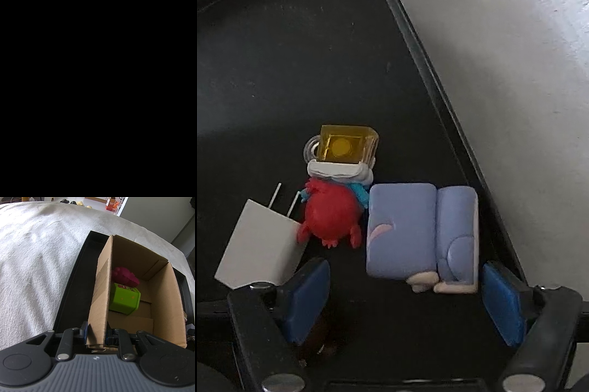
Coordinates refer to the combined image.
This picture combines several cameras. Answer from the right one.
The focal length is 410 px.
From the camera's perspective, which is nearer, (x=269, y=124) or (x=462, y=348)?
(x=462, y=348)

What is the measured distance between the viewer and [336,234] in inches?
7.03

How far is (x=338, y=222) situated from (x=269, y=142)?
0.232 ft

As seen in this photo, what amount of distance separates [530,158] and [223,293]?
166 mm

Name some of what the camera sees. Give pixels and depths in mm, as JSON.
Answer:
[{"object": "lavender toy sofa", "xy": [420, 234], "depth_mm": 148}]

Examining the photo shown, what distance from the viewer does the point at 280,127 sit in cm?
21.6

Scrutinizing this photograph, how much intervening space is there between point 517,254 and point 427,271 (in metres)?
0.045

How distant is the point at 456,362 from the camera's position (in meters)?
0.165

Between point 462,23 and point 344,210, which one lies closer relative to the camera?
point 344,210

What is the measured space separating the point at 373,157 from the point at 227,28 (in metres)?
0.153

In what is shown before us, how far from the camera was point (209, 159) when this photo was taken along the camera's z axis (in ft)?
0.730

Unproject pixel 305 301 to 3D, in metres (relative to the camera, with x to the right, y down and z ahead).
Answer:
(-0.024, 0.029, 0.106)

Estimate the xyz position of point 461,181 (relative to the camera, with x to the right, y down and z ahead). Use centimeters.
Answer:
(3.1, -0.7, 18.6)

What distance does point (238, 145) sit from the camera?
220 mm

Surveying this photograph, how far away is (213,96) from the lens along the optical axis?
235mm

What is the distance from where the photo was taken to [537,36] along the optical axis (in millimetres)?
188

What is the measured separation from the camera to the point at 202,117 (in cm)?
23.3

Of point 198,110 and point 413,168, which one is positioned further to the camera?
point 198,110
